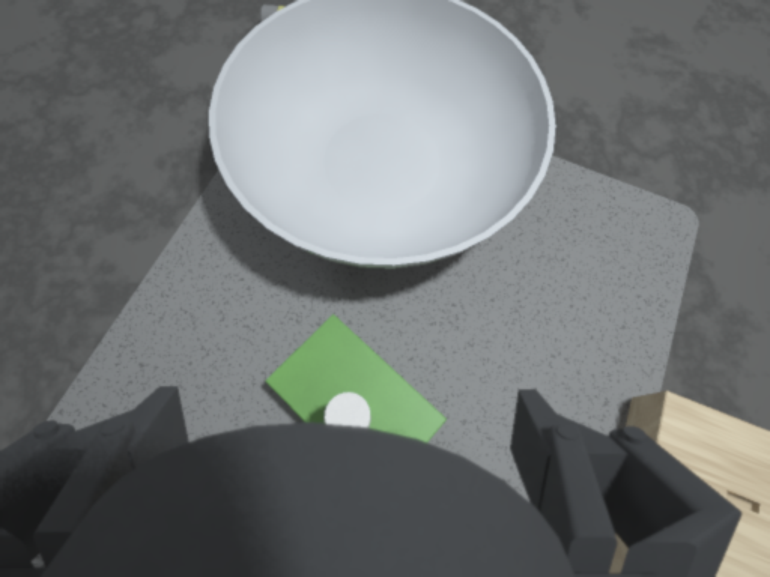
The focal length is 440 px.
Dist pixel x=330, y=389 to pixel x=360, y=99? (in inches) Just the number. 7
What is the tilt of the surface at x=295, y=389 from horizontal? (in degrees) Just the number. 0
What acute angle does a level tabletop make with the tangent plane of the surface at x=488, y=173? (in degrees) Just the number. 40
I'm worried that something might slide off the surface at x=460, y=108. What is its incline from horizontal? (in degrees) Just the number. 35
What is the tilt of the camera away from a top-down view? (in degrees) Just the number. 20
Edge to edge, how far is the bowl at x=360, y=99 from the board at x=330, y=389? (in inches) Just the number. 1
